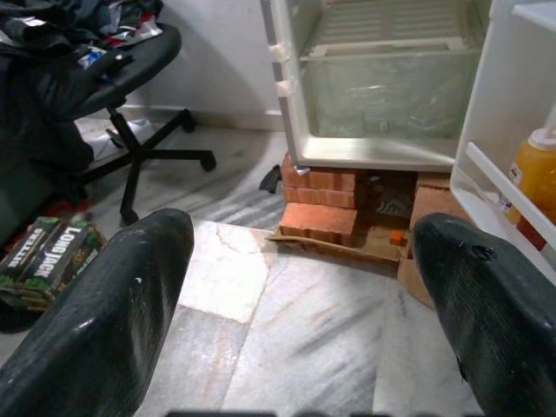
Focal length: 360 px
**Question:** Point <224, 245> — depth? In inches, please. Round it. Tell me briefly.
**Answer:** Point <224, 245> sits about 40 inches away.

**Question:** Which is nearer to the camera, would you say: point <175, 48> or point <280, 60>? Tell me briefly.
**Answer:** Point <280, 60> sits closer.

**Question:** depth check: point <440, 114> vs point <137, 195>, which is farther
Tell me briefly.
**Answer:** That's point <137, 195>.

